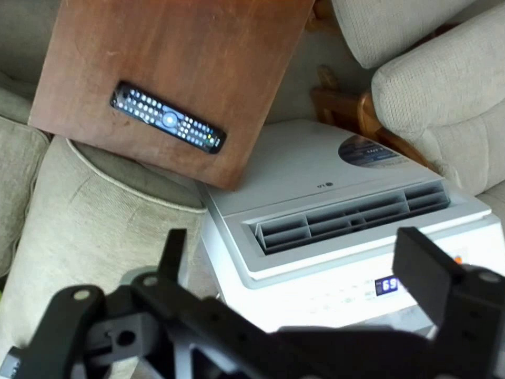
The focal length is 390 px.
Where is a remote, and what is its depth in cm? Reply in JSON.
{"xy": [132, 101], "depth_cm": 66.9}
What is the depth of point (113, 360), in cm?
11.4
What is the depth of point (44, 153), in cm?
81.1
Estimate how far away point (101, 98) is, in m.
0.671
